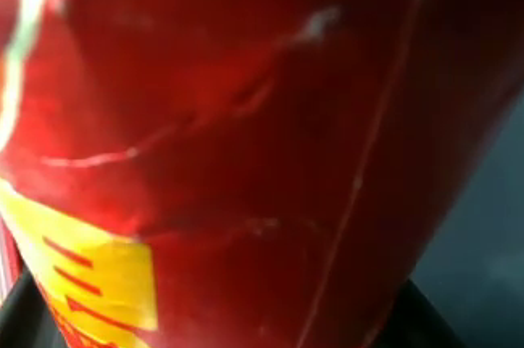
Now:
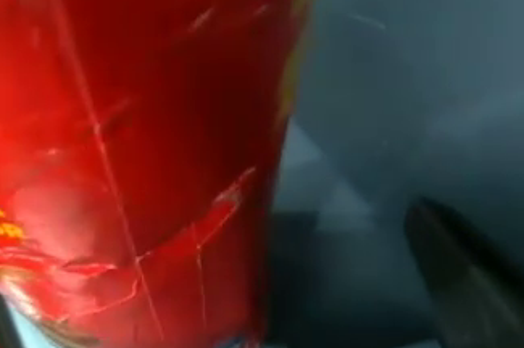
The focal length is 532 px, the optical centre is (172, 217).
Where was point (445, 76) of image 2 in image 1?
[510, 218]
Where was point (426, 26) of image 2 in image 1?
[495, 164]
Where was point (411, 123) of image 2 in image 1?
[471, 261]
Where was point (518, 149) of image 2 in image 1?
out of view
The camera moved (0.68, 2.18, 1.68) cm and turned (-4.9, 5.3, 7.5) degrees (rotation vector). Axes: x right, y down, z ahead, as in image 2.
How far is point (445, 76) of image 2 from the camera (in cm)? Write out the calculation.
In image 1: (510, 218)
Lens distortion: small
Without the rotation = (510, 218) rotated by (4.9, -5.3, -7.5) degrees = (441, 135)
Disparity in y = 135 - 76 = 59 px
Pixels from centre = 135 - 217 = -82 px
Depth = (focal length · move down - pixels from centre · move ahead) / disparity = (532 · 2.18 - (-82) · 1.68) / 59 = (1159.76 - (-137.76)) / 59 = 1297.52 / 59 = 22.0 cm
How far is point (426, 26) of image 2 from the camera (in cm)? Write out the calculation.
In image 1: (495, 164)
Lens distortion: small
Without the rotation = (495, 164) rotated by (4.9, -5.3, -7.5) degrees = (423, 84)
Disparity in y = 84 - 26 = 58 px
Pixels from centre = 84 - 217 = -133 px
Depth = (focal length · move down - pixels from centre · move ahead) / disparity = (532 · 2.18 - (-133) · 1.68) / 58 = (1159.76 - (-223.44)) / 58 = 1383.2 / 58 = 23.8 cm
